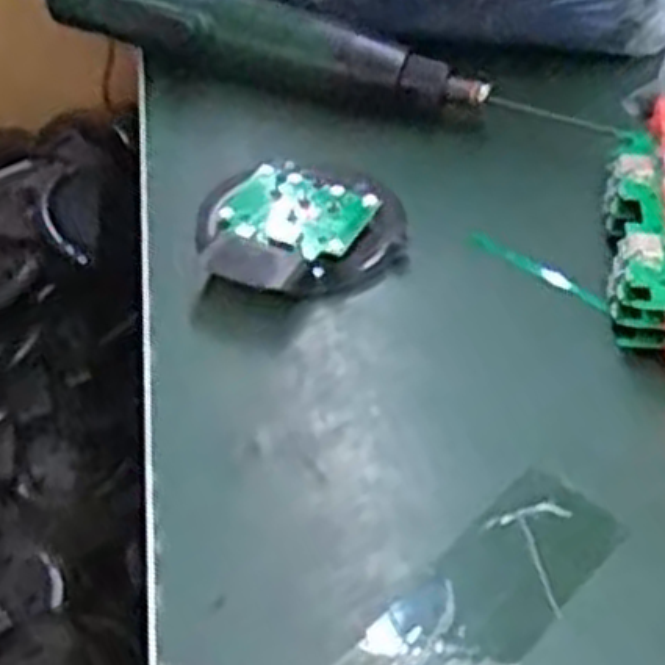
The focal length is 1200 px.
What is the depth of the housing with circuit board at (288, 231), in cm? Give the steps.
Opposite edges: (200, 211), (406, 255)
Real size ≈ 9.1 cm
Size in pixels = sqrt((406 - 200)^2 + (255 - 211)^2) = 211 px
Distance = focal length * real size / size in pixels = 1200 * 9.1 / 211 = 51.8 cm
